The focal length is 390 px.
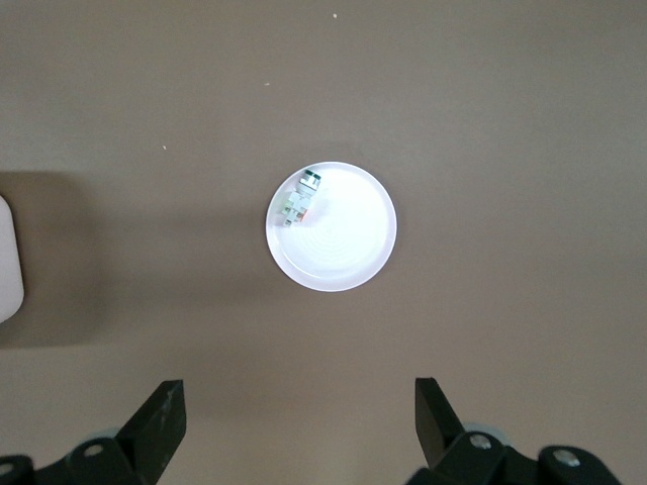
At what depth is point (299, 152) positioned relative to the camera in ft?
1.803

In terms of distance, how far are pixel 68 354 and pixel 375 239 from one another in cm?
49.4

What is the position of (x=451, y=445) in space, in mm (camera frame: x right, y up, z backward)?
(36, -57, -110)

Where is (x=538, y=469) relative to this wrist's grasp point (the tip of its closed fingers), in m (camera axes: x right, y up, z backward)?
(0.065, 0.003, 0.066)

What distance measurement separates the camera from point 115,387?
0.599 meters

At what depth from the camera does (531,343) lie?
610mm

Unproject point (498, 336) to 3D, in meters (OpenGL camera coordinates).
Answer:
(0.269, -0.145, -0.606)

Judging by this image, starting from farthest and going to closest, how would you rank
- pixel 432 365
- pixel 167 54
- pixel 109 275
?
pixel 432 365, pixel 109 275, pixel 167 54

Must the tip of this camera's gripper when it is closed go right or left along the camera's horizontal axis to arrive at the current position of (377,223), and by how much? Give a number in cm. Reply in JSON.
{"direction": "right", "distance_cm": 8.5}

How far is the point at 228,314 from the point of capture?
0.585 metres

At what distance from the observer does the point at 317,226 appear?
22.22 inches

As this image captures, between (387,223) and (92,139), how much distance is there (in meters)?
0.428

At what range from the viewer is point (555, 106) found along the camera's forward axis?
1.808 ft

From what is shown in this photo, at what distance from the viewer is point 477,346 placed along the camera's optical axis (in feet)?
1.993

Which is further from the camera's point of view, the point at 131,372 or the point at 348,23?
the point at 131,372

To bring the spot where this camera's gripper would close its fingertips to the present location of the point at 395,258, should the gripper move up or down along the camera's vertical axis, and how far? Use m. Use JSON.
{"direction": "up", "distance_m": 0.039}

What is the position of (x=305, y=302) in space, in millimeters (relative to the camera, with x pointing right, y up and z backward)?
(-30, -88, -586)

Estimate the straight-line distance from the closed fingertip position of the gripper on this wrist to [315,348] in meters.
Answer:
0.446

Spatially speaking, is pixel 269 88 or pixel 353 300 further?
pixel 353 300

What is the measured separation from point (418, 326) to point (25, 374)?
1.977 feet

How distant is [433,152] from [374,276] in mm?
198

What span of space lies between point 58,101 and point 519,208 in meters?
0.666

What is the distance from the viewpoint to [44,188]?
54.5cm

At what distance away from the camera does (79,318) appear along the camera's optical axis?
578 millimetres

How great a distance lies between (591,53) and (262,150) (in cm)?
48.0

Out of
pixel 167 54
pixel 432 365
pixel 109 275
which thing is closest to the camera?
pixel 167 54

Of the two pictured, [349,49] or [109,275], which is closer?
[349,49]
